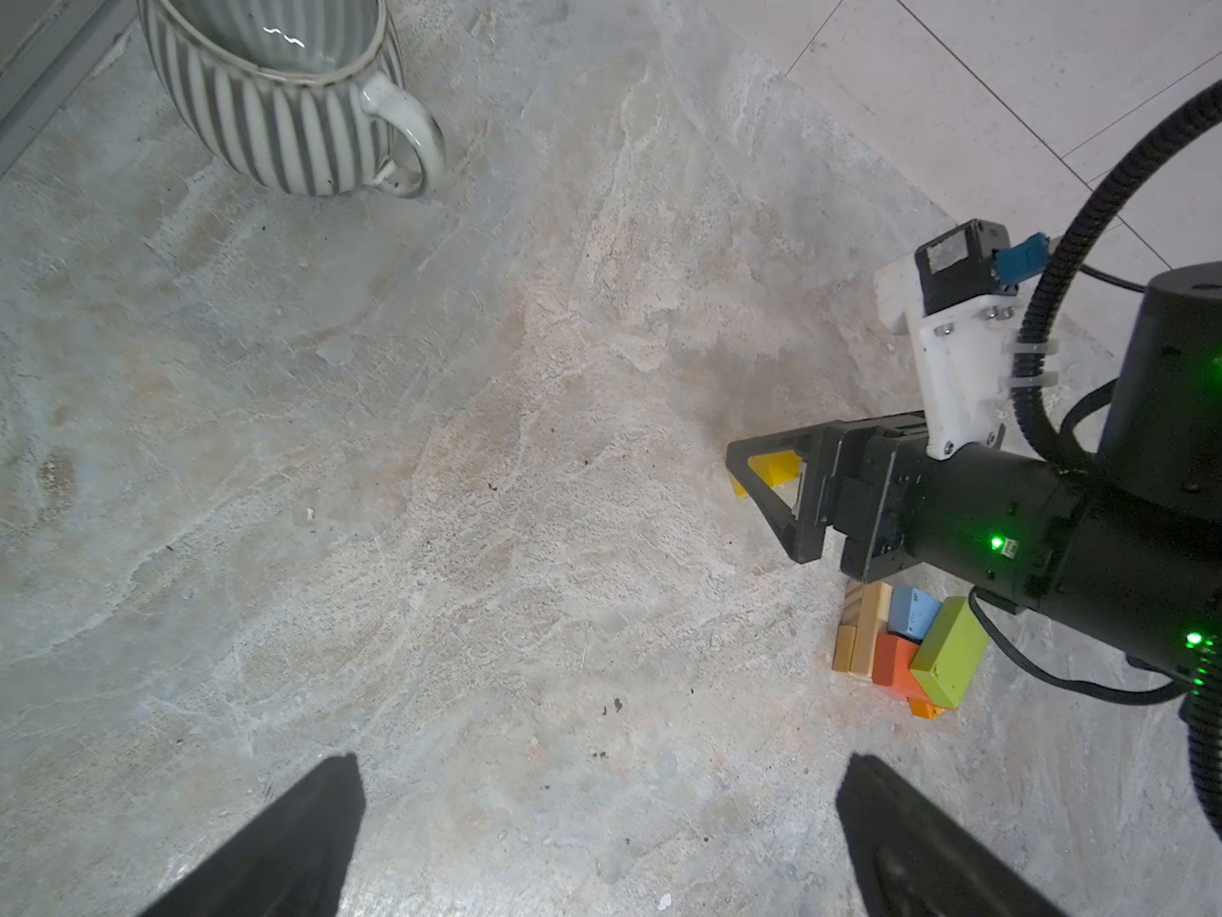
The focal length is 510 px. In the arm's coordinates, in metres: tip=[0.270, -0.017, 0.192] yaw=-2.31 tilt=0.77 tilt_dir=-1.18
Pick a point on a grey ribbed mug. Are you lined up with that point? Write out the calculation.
Grey ribbed mug: at (282, 74)
Where the gripper would land, going straight down: (453, 675)
Error right in the image: about -0.089 m
Error up in the image: about 0.222 m
Image right, in the arm's axes = (cos(yaw), sin(yaw)) = (cos(-2.31), sin(-2.31)) = (-0.674, -0.739)
Image up, in the arm's axes = (-sin(yaw), cos(yaw)) = (0.739, -0.674)
Move = error right * image right + error up * image up = -0.089 * (-0.674, -0.739) + 0.222 * (0.739, -0.674) = (0.224, -0.084) m
Goal = tip + move = (0.270, -0.017) + (0.224, -0.084) = (0.494, -0.101) m
Length of the move = sqrt(0.224^2 + (-0.084)^2) = 0.239 m
Lined up (within 0.02 m)? 0.239 >= 0.02, so no
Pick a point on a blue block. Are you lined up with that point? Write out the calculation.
Blue block: at (913, 606)
Where the gripper would land, going straight down: (453, 675)
Error right in the image: about 0.282 m
Error up in the image: about 0.032 m
Image right, in the arm's axes = (cos(yaw), sin(yaw)) = (cos(-2.31), sin(-2.31)) = (-0.674, -0.739)
Image up, in the arm's axes = (-sin(yaw), cos(yaw)) = (0.739, -0.674)
Move = error right * image right + error up * image up = 0.282 * (-0.674, -0.739) + 0.032 * (0.739, -0.674) = (-0.166, -0.230) m
Goal = tip + move = (0.270, -0.017) + (-0.166, -0.230) = (0.104, -0.247) m
Length of the move = sqrt((-0.166)^2 + (-0.230)^2) = 0.284 m
Lined up (within 0.02 m)? 0.284 >= 0.02, so no
